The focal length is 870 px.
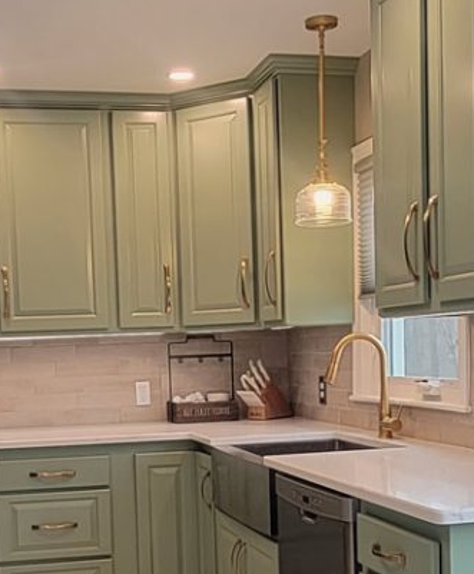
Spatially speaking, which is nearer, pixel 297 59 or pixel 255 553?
pixel 255 553

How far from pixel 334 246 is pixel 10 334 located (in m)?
1.48

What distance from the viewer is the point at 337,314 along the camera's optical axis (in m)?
3.77

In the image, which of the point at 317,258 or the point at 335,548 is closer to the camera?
the point at 335,548

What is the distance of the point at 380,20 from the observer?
278 cm

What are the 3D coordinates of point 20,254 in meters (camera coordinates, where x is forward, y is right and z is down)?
(3.81, -0.97, -0.15)

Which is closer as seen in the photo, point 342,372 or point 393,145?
point 393,145

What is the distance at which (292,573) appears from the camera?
2.60 meters

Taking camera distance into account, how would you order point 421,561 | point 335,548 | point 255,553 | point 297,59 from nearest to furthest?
point 421,561, point 335,548, point 255,553, point 297,59

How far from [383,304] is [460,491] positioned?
87 cm

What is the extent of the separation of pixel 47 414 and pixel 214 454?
1.07 m

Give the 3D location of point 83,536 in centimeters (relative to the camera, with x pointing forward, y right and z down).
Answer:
(356, -65, 105)

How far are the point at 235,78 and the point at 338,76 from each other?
0.46m

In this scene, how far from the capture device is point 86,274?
154 inches

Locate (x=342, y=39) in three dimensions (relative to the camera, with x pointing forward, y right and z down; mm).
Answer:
(3478, 405, -960)

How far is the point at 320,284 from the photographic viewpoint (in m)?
3.77

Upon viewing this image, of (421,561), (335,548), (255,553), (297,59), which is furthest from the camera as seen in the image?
(297,59)

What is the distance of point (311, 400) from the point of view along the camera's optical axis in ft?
13.6

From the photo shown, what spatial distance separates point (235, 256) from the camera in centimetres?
395

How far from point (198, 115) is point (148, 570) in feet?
6.71

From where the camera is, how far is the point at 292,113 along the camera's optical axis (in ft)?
12.3

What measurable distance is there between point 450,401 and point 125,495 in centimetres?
142

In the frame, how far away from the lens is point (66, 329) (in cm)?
387
